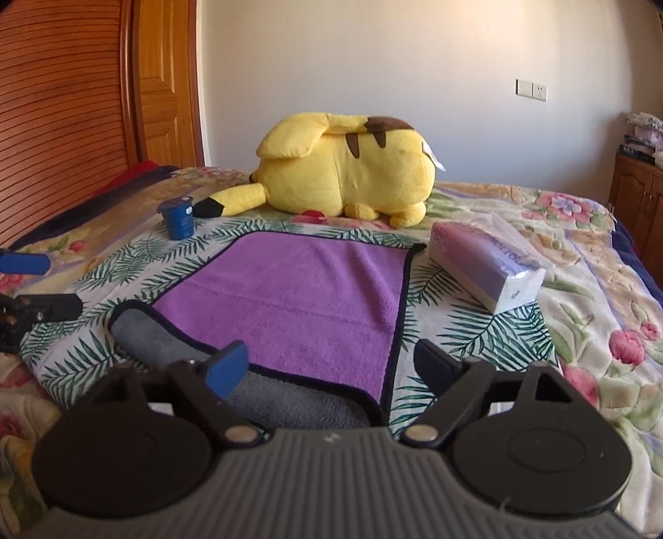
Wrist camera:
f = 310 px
range to the surface at [335, 241] (centimetres):
48.4
dist the surface at [314, 346] to the surface at [335, 241] (centimetres):
23.2
the surface at [403, 194] depth value (centimetres):
57.8
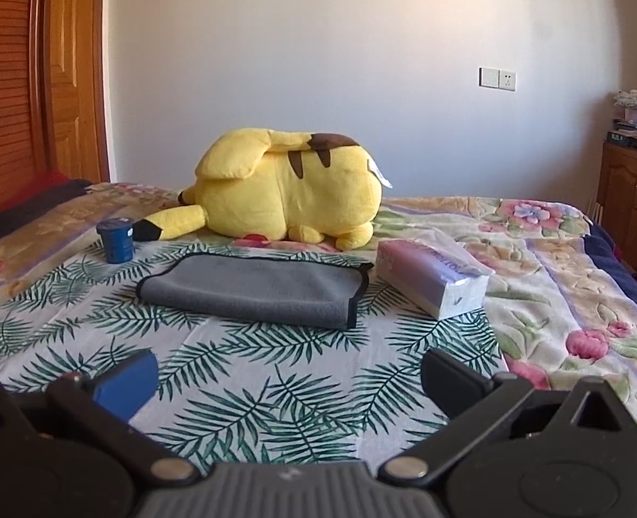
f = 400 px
range to the surface at [576, 33] (centimetres):
133.1
dist the surface at [309, 393] to the surface at [451, 283] (centimetres):
23.0
the surface at [313, 40] depth value (centimetres):
158.6
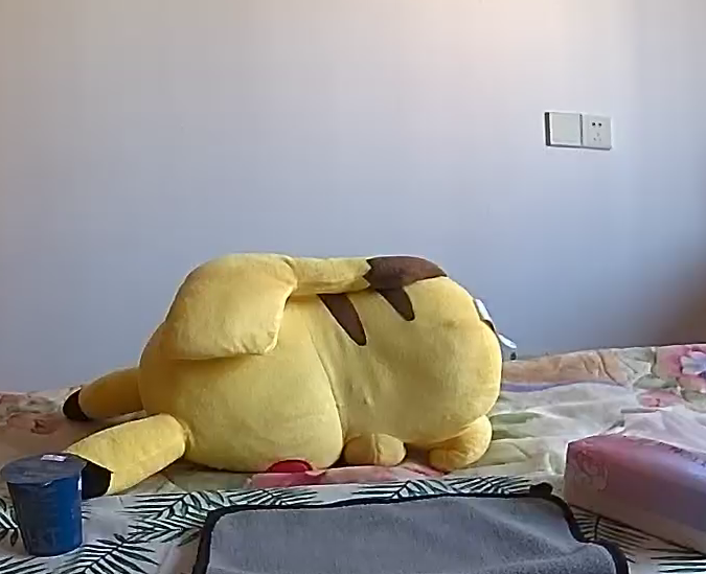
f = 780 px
range to the surface at [519, 303] (centimetres):
190.6
dist the surface at [656, 308] to the surface at [382, 133] (centimetres):
82.7
the surface at [382, 133] depth value (centimetres):
182.8
